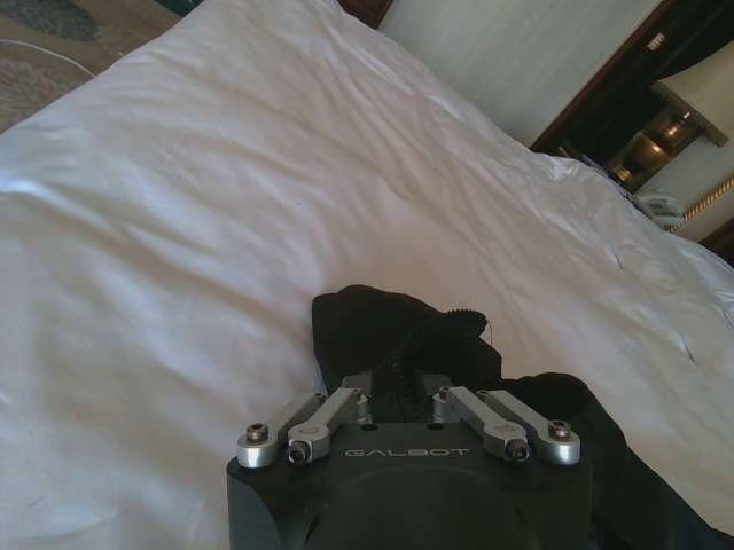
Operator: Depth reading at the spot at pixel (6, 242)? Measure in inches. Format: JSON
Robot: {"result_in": 9.7}
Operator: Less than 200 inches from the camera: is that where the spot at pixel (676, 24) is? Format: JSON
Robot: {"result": true}
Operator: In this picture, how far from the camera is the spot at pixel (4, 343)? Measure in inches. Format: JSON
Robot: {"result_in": 8.2}
